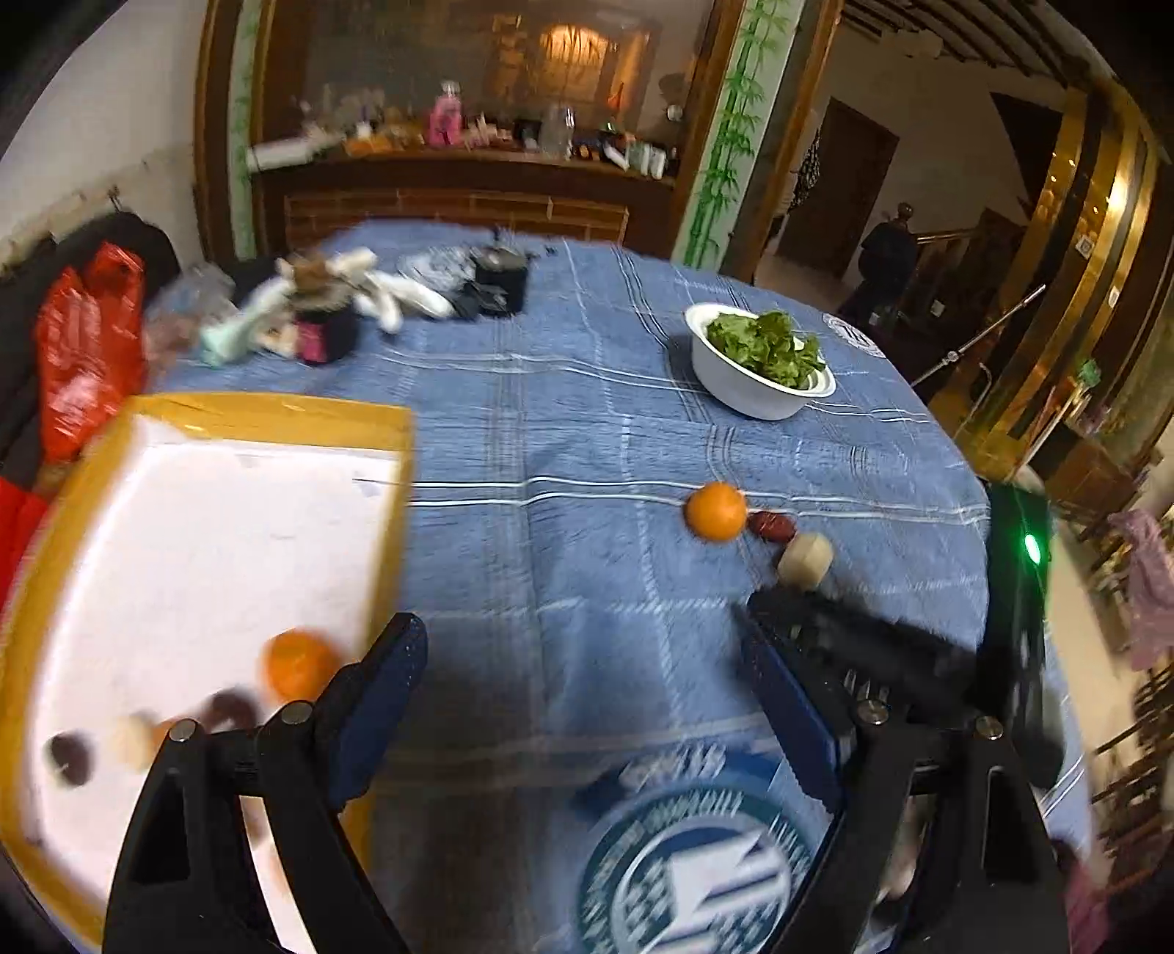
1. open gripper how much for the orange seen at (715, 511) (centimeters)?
3.8 centimeters.
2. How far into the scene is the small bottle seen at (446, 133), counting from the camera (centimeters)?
83.0 centimeters.
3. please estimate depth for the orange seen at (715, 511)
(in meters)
0.255 meters.
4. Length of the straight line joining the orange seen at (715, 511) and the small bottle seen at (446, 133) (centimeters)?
116.5 centimeters.
